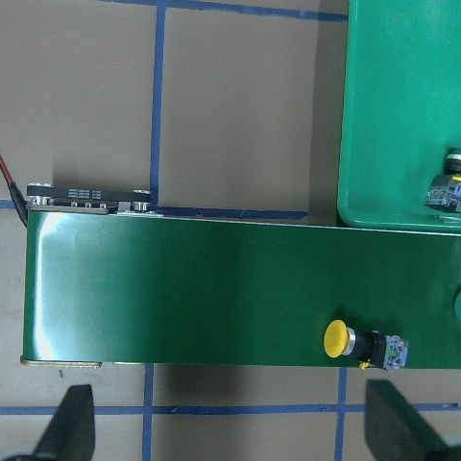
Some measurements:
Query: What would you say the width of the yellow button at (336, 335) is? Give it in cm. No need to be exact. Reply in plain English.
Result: The true width of the yellow button at (336, 335) is 3 cm.
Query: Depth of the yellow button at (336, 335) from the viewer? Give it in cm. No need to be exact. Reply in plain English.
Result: The yellow button at (336, 335) is at a depth of 46 cm.
